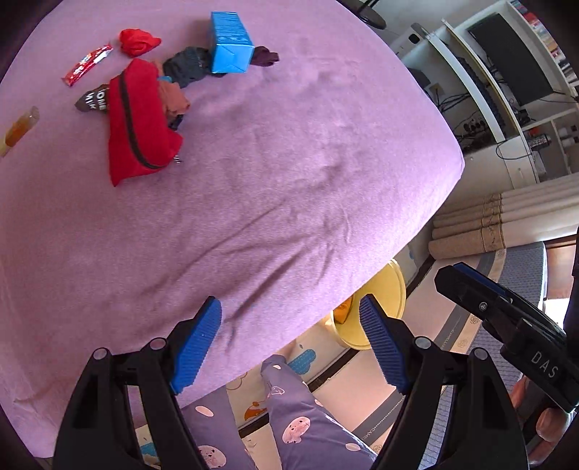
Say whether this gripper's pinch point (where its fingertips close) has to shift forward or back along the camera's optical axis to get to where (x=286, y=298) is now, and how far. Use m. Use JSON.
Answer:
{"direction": "forward", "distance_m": 0.097}

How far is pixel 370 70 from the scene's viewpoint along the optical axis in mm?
344

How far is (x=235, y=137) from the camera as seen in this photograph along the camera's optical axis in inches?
9.41

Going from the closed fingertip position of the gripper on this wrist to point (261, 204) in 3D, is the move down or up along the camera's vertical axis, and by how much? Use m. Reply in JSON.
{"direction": "up", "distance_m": 0.076}

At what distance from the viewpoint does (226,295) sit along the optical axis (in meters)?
0.209

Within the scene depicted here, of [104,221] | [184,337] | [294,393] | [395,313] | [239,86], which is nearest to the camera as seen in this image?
[184,337]

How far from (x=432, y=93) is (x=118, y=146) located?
166.4cm

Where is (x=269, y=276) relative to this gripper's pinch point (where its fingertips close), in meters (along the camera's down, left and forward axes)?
(0.000, 0.022, 0.095)

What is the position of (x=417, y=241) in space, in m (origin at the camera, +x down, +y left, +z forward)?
(-0.001, -0.680, 1.062)

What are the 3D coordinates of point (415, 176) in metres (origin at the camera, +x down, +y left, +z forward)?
(-0.112, -0.214, 0.329)

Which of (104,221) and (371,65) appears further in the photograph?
(371,65)

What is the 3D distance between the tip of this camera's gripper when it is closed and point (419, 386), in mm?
91

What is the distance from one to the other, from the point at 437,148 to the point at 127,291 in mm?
577

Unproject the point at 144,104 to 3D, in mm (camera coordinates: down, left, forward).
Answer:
(-126, 133, 142)

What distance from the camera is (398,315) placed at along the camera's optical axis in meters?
0.611

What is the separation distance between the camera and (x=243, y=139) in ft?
0.793

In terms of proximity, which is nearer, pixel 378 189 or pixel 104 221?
pixel 104 221

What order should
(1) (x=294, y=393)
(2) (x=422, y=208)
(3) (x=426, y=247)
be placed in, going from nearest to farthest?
(2) (x=422, y=208) < (1) (x=294, y=393) < (3) (x=426, y=247)

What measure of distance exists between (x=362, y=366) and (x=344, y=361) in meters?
0.096

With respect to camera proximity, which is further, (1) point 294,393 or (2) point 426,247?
(2) point 426,247

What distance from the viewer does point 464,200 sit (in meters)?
0.941

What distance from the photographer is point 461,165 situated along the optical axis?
46.9 cm

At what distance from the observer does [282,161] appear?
254mm

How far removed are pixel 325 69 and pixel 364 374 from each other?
2.851 feet

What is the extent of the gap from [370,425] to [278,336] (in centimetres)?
48.7

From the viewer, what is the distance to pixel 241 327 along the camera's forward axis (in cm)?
20.7

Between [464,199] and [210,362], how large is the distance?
1.337m
